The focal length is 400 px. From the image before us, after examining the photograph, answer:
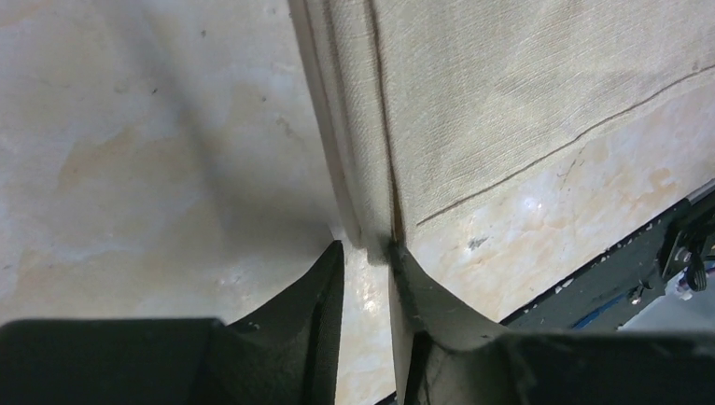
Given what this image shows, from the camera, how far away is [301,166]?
129 mm

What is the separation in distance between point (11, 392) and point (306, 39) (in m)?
0.100

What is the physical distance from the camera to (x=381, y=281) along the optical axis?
0.573 feet

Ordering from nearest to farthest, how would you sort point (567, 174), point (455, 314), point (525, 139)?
1. point (455, 314)
2. point (525, 139)
3. point (567, 174)

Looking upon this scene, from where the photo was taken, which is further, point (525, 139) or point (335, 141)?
point (525, 139)

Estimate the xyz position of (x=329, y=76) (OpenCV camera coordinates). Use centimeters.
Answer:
(-0.8, -3.7, 11.7)

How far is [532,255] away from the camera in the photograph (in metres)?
0.231

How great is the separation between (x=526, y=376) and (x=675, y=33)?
239mm

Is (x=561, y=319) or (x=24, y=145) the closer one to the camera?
(x=24, y=145)

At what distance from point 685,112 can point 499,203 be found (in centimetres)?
15.7

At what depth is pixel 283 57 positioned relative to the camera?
0.110 metres

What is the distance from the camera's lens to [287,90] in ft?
0.377

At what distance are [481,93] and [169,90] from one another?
0.105 metres

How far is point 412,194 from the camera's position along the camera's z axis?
0.514ft

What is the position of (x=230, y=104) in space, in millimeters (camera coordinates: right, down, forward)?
(-34, -27, 109)

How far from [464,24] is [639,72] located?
4.92 inches

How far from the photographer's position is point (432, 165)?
0.506 feet

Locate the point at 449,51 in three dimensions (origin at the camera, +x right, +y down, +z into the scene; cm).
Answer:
(3.0, -5.0, 13.2)

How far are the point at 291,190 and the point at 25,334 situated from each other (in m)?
0.099

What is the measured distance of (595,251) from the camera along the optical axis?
10.68 inches

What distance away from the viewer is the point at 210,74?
4.06 inches

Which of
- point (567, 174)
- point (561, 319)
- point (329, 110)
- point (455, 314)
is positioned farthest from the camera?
point (561, 319)

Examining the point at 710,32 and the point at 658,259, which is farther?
the point at 658,259
